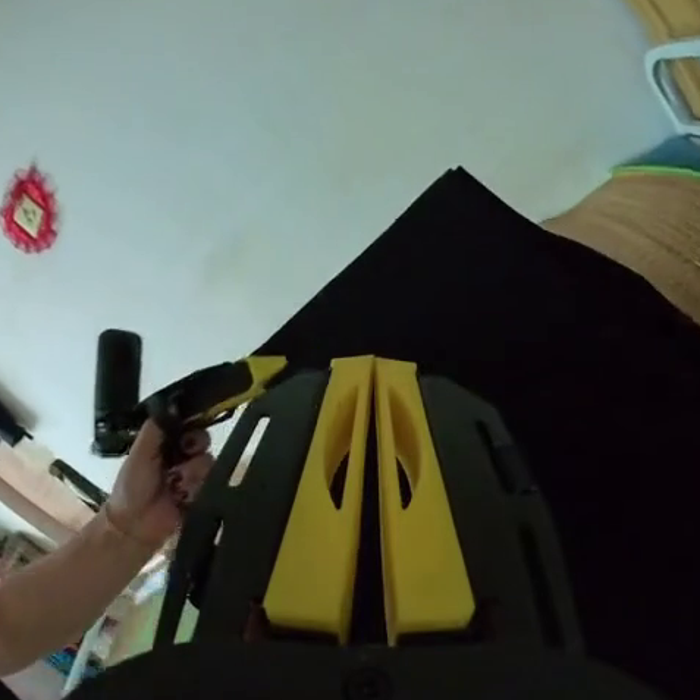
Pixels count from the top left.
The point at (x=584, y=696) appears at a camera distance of 0.037 m.
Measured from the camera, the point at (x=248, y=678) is 0.043 m away.
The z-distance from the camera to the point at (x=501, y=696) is 0.039 m.
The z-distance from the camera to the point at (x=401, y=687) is 0.042 m.
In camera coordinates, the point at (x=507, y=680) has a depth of 0.041 m.
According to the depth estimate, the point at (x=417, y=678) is 0.043 m from the camera.
